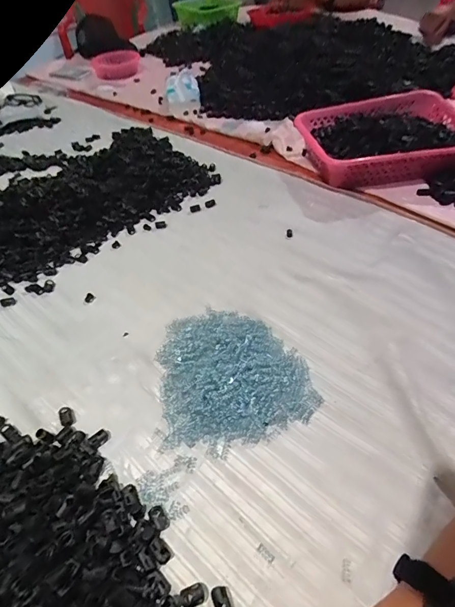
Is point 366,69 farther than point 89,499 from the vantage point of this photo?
Yes

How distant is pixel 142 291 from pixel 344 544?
1.328 ft

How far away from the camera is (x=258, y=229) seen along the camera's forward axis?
64.5cm

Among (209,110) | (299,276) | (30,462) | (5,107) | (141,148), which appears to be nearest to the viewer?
(30,462)

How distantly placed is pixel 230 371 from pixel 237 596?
208 mm

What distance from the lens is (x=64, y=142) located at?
0.92m

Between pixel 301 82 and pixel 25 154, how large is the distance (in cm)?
68.6

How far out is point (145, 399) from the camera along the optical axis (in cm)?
43.6

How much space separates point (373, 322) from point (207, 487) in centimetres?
29.1

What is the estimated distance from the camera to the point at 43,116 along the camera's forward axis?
1.04 m

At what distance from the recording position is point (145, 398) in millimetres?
437

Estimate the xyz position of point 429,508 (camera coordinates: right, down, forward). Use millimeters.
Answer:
(190, 193, 352)

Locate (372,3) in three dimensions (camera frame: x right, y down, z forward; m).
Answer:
(0.498, -1.030, 1.289)

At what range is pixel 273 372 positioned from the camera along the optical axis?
0.44 m

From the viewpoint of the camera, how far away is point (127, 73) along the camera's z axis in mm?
1225

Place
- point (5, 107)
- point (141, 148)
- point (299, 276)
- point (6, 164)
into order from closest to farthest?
point (299, 276) < point (141, 148) < point (6, 164) < point (5, 107)

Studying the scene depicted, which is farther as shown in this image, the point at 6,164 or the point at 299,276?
the point at 6,164

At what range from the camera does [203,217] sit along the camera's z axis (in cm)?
68.3

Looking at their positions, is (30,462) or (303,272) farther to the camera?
(303,272)

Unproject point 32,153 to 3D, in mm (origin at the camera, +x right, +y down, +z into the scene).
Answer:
(-469, -361, 900)

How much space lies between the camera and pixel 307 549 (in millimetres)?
332

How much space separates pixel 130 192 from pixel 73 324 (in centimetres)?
29.5

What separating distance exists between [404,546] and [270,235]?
1.496ft
